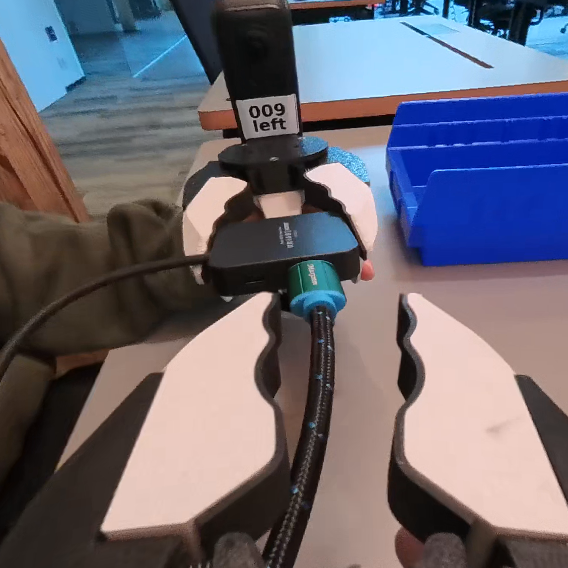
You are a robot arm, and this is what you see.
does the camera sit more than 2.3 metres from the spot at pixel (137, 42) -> yes
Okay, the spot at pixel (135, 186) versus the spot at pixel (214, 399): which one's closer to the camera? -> The spot at pixel (214, 399) is closer.
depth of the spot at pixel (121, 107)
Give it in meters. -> Estimated at 4.26 metres.
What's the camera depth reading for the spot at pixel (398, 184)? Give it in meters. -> It's 0.45 metres away.
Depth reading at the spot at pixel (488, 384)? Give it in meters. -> I'd say 0.08 metres.
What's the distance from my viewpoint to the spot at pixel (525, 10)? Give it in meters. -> Maybe 3.29 metres.
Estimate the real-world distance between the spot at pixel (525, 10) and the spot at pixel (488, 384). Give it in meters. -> 4.37 metres
